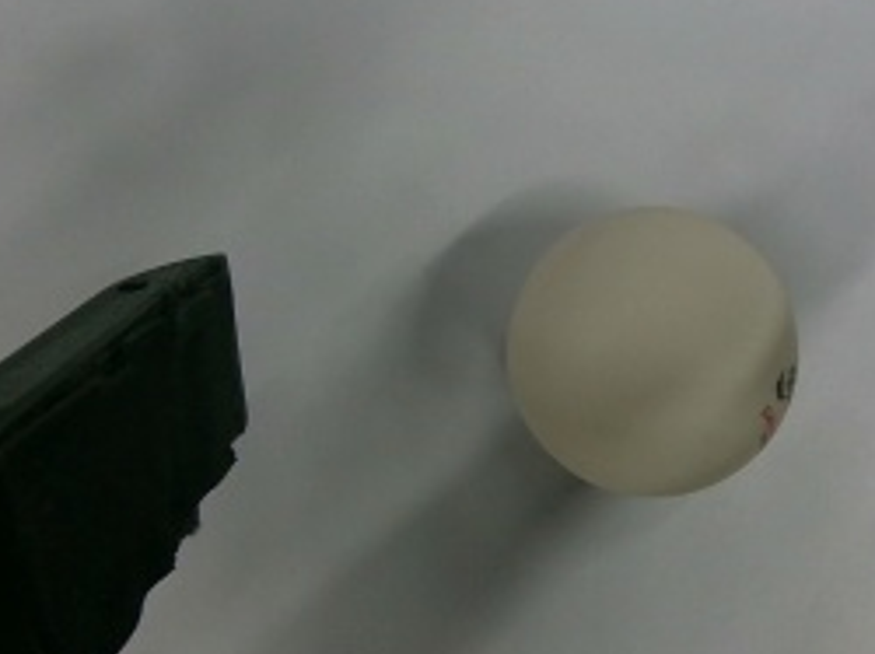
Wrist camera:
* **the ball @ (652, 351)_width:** 3.6 centimetres.
